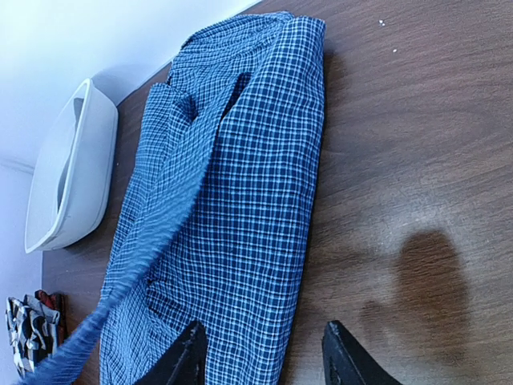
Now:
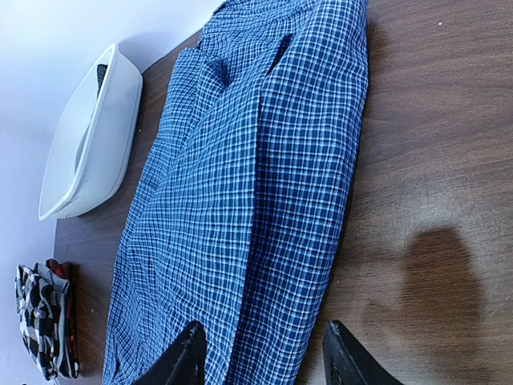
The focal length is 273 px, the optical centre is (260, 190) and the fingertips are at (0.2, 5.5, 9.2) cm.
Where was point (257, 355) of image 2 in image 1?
[240, 364]
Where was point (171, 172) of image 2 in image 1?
[147, 206]
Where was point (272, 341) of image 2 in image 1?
[250, 350]
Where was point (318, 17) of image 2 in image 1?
[273, 56]
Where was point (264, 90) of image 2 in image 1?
[223, 131]
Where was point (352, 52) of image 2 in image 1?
[307, 88]
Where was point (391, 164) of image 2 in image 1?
[348, 193]
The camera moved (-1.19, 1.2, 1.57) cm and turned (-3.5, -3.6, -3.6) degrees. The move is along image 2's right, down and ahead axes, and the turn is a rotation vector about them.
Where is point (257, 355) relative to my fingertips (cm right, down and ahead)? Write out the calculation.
In image 1: (240, 364)
Lens distortion: too large to triangulate
Depth by eye ≈ 15.6 cm
Right of the camera ≈ -0.2 cm
Down from the camera ≈ 10.8 cm
From the fingertips = (right, down, depth) - fingertips = (-0.2, 10.8, 15.6) - (0.2, 5.5, 9.2) = (-0.4, 5.3, 6.4) cm
Between the fingers? no
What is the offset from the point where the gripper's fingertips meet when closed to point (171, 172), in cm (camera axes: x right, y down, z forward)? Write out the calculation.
In image 1: (147, 206)
Lens distortion: too large to triangulate
Depth by eye ≈ 23.5 cm
Right of the camera ≈ -8.0 cm
Down from the camera ≈ -1.7 cm
From the fingertips = (right, down, depth) - fingertips = (-8.0, -1.7, 23.5) - (0.2, 5.5, 9.2) = (-8.2, -7.2, 14.3) cm
Between the fingers? no
